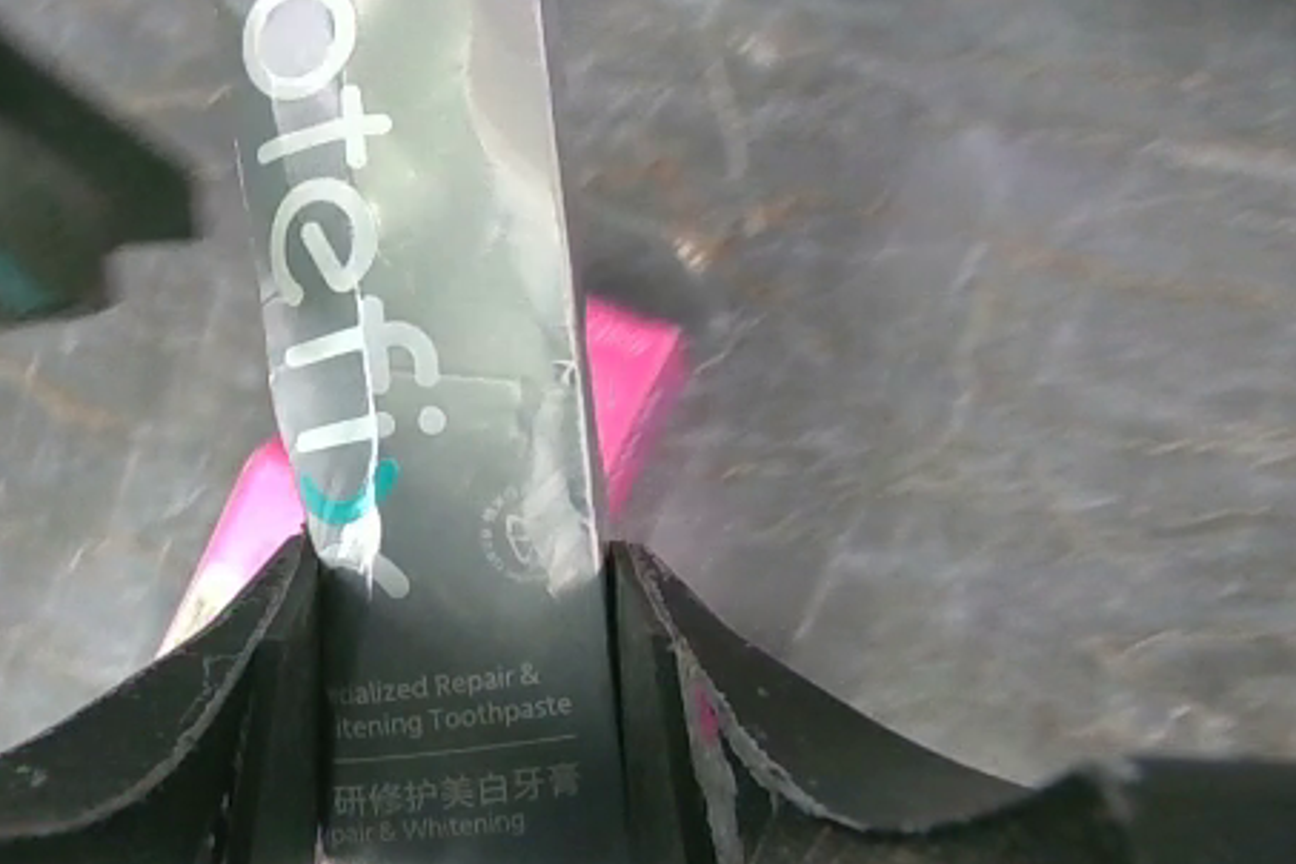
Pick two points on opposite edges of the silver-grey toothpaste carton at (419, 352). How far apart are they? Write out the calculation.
Real size ≈ 3.9 cm
Endpoints: (273, 368), (578, 336)
Apparent size = √((578 - 273)² + (368 - 336)²) = 307 px
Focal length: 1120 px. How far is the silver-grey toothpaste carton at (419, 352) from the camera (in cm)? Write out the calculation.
Depth = focal length × real size / apparent size = 1120 × 3.9 / 307 = 14.2 cm
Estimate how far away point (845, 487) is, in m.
0.258
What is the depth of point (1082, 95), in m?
0.257
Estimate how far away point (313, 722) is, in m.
0.111
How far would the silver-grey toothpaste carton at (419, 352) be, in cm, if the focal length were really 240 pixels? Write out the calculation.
Depth = focal length × real size / apparent size = 240 × 3.9 / 307 = 3.0 cm
